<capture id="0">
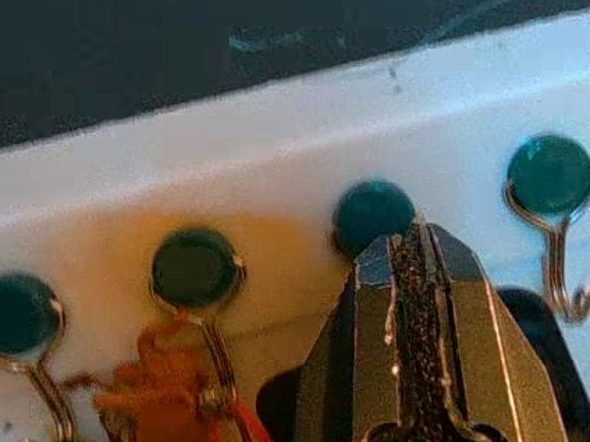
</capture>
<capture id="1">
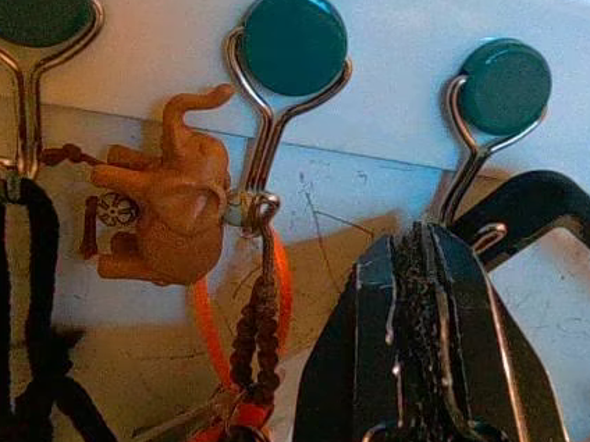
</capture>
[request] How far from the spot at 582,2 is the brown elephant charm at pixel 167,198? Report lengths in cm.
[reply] 8.9 cm
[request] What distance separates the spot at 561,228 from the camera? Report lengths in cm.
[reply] 11.9 cm
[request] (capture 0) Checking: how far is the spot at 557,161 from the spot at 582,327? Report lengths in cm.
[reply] 4.2 cm
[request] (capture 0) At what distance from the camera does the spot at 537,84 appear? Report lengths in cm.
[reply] 12.2 cm
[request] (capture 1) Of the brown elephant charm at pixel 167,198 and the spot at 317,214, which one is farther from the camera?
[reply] The spot at 317,214
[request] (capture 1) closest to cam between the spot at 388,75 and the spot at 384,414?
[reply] The spot at 384,414
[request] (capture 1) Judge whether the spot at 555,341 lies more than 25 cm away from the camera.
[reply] Nope
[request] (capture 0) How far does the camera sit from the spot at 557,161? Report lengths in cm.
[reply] 12.4 cm
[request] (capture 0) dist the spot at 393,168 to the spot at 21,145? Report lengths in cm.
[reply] 8.1 cm
